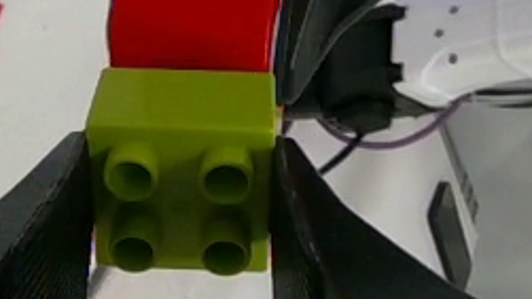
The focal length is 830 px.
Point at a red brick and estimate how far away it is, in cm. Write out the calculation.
Pixel: (196, 5)
Edges: (112, 1), (277, 13)
Size in pixels = sqrt((277 - 112)^2 + (13 - 1)^2) = 165 px
Physical size: about 3.1 cm
Depth = focal length * physical size / size in pixels = 830 * 3.1 / 165 = 15.6 cm
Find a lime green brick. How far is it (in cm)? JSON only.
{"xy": [183, 172], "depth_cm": 13.7}
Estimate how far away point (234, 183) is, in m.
0.137
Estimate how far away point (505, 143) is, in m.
1.184
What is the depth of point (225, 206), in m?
0.139
